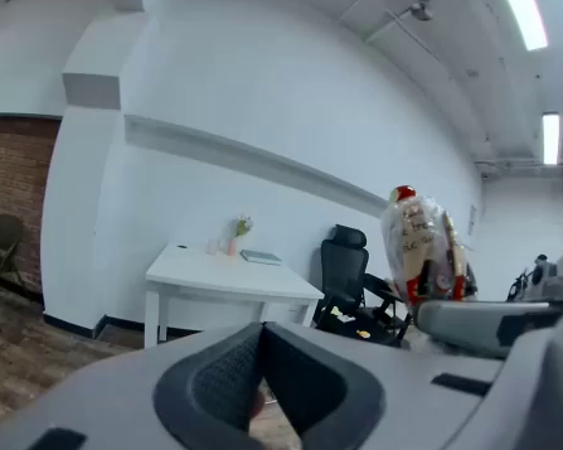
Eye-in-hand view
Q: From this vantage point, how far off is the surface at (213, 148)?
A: 117.0 cm.
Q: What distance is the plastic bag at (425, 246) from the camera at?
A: 14.1 cm.
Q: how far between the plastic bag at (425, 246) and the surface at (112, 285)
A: 158.9 cm.
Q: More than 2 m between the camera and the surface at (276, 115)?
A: Nope.
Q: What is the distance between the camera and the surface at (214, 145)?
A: 117.2 cm.
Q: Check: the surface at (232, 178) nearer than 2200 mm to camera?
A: Yep.
